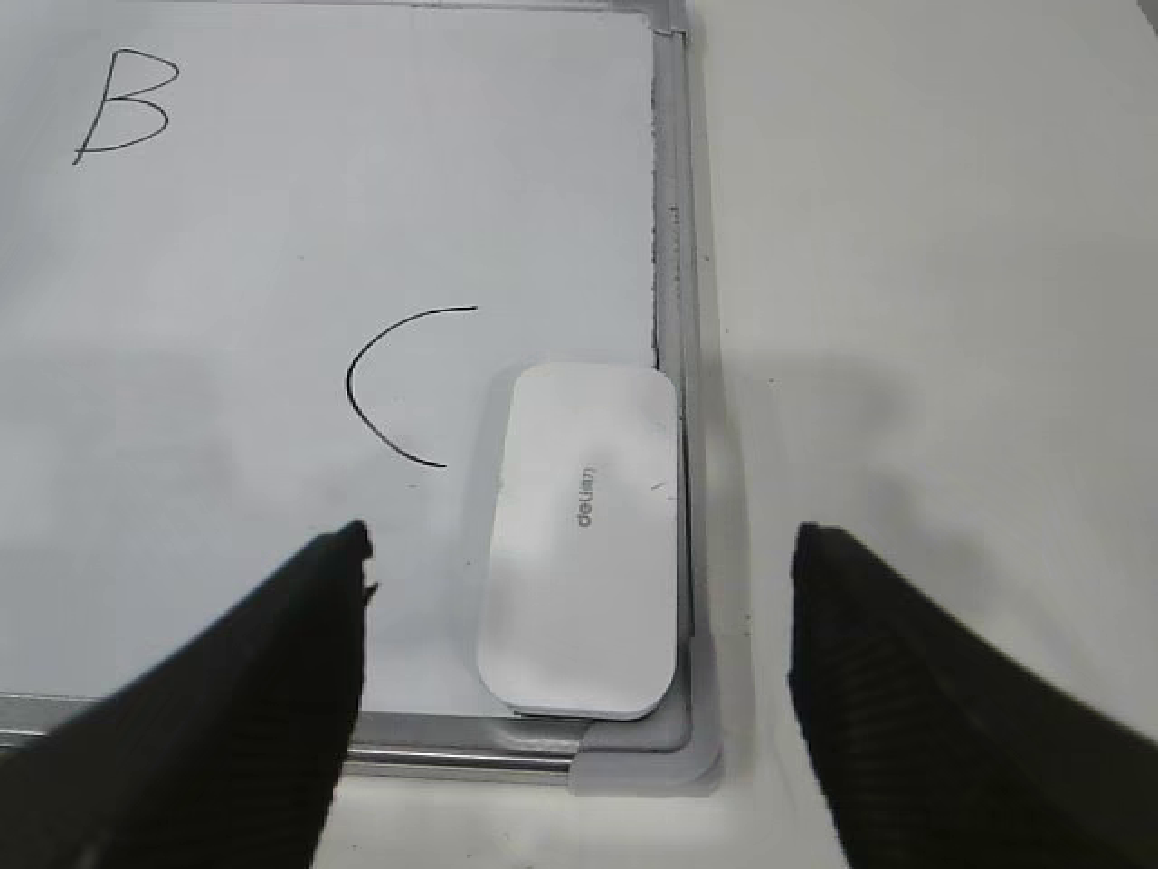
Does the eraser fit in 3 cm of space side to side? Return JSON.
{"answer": false}
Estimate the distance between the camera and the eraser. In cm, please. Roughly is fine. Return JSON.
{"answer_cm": 29}
